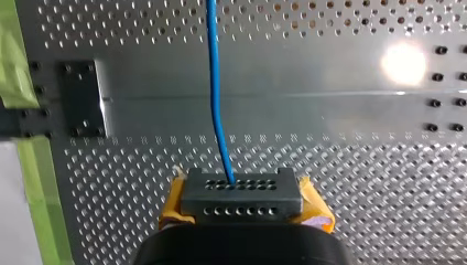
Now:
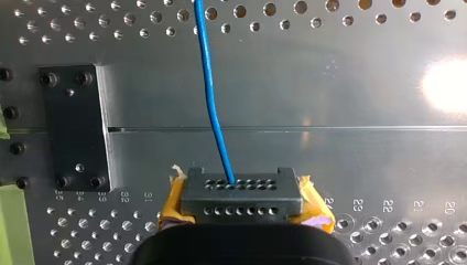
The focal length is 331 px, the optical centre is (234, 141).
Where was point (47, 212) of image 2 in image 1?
[65, 152]
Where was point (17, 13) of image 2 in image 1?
[43, 27]
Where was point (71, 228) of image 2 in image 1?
[80, 161]
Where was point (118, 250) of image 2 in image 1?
[111, 174]
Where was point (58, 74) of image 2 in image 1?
[72, 66]
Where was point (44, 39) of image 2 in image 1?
[61, 43]
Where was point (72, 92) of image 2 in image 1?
[80, 77]
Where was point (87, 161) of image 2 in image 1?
[90, 118]
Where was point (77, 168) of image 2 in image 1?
[84, 122]
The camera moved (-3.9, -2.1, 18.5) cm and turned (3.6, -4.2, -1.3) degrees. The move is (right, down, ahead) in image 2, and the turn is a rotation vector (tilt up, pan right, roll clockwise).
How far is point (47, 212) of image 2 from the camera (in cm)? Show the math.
Same point in image 1: (65, 152)
Lens distortion: small
With the camera's turn undone = (65, 152) rotated by (-3.6, 4.2, 1.3) degrees = (94, 169)
Parallax in x = 94 - 47 = 47 px
Pixels from centre = 94 - 234 = -140 px
Depth = (focal length · move right - pixels from centre · move ahead) / parallax = (331 · (-3.9) - (-140) · 18.5) / 47 = (-1290.9 - (-2590)) / 47 = 1299.1 / 47 = 27.6 cm
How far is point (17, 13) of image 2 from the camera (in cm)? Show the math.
Same point in image 1: (43, 27)
Lens distortion: small
With the camera's turn undone = (43, 27) rotated by (-3.6, 4.2, 1.3) degrees = (80, 50)
Parallax in x = 80 - 17 = 63 px
Pixels from centre = 80 - 234 = -154 px
Depth = (focal length · move right - pixels from centre · move ahead) / parallax = (331 · (-3.9) - (-154) · 18.5) / 63 = (-1290.9 - (-2849)) / 63 = 1558.1 / 63 = 24.7 cm
